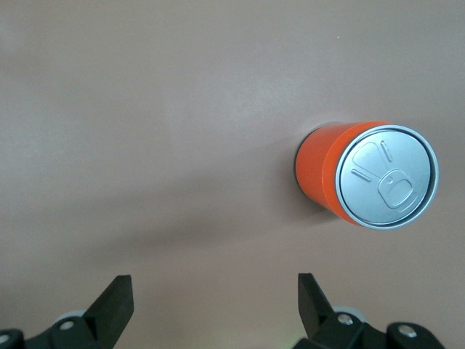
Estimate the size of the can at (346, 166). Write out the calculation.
Physical span ≈ 25.5 cm
Endpoints: (296, 155), (437, 188)
Apparent span = √((437 − 296)² + (188 − 155)²) = 145 px
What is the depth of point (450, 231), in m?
0.671
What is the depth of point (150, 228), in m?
0.635
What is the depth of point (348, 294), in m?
0.683
